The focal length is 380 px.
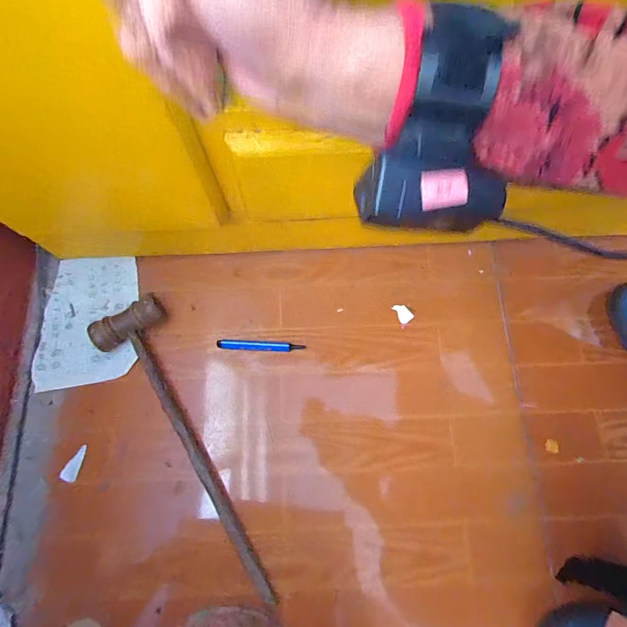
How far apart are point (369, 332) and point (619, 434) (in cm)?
33.6

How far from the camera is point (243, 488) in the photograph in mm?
445

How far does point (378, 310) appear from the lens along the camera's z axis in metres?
0.515

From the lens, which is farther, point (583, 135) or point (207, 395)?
point (207, 395)

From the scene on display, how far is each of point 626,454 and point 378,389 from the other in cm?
31.5

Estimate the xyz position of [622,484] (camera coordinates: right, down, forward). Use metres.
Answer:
(0.376, 0.208, 0.460)

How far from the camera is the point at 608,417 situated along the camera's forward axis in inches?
19.02

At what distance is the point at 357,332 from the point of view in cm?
50.8

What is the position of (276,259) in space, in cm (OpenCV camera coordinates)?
(-5.3, -7.7, 53.4)

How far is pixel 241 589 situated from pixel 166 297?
36.4cm

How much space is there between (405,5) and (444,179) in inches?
2.87

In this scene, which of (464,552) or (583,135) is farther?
(464,552)

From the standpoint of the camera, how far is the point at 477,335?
1.667 feet

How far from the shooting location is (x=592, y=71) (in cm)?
16.2

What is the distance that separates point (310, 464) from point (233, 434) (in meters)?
0.101

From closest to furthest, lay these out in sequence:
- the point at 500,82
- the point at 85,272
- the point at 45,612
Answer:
the point at 500,82 < the point at 45,612 < the point at 85,272

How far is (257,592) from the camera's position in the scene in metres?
0.419

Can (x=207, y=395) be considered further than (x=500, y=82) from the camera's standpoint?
Yes

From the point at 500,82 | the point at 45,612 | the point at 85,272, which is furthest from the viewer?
the point at 85,272

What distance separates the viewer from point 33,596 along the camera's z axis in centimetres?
42.2

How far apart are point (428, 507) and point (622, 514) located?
0.759ft

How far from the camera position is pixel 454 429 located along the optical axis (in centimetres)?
47.7

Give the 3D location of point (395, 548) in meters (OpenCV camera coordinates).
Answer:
(0.096, 0.276, 0.445)
